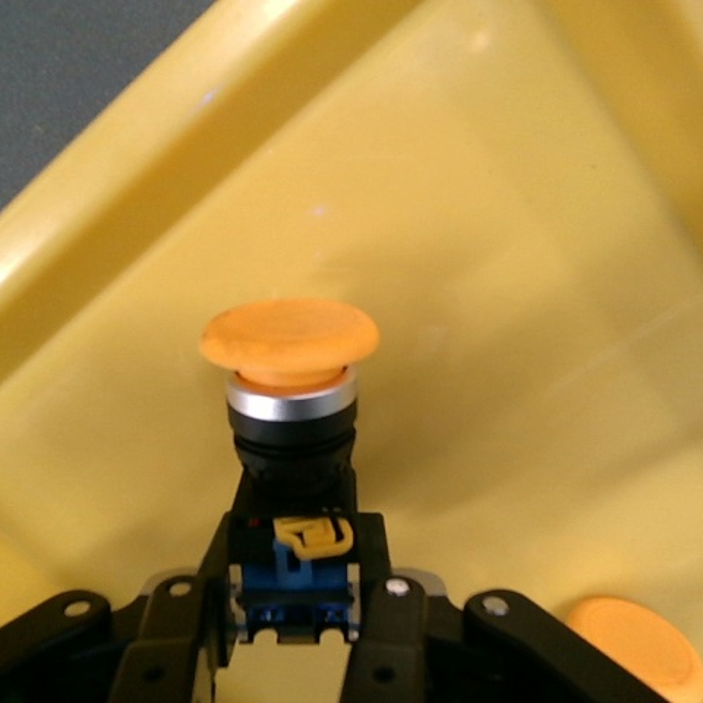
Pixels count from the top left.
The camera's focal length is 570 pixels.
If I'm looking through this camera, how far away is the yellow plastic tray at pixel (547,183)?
I'd say 15.3 cm.

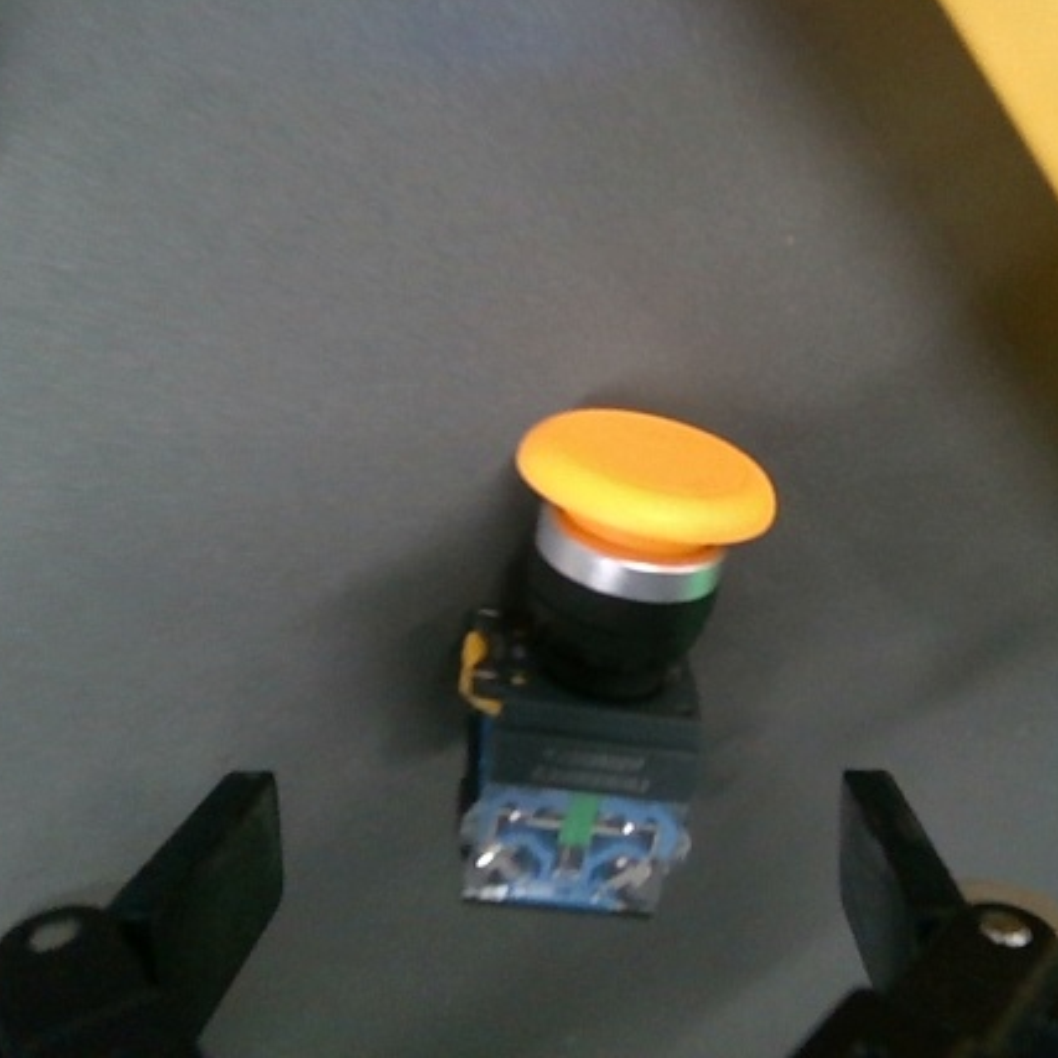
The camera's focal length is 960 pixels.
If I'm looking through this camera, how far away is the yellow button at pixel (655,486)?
I'd say 13.3 cm.

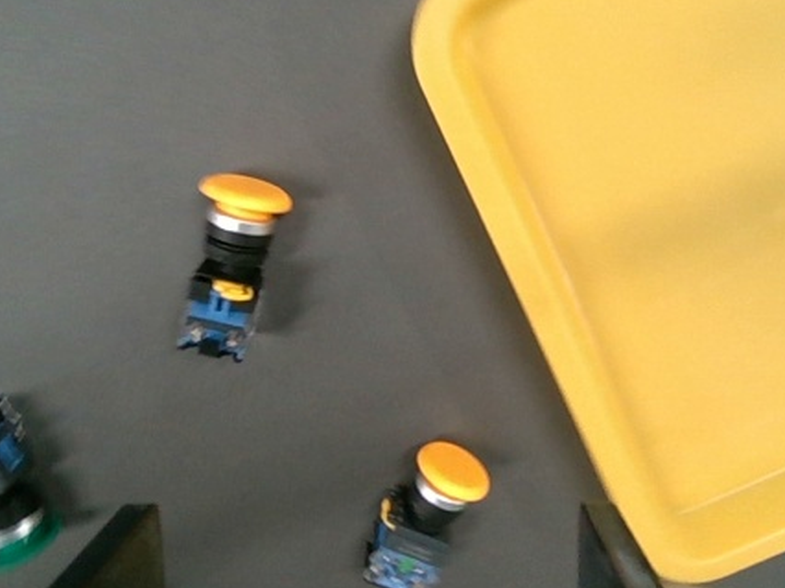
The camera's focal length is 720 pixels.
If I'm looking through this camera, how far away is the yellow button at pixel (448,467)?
I'd say 35.7 cm.

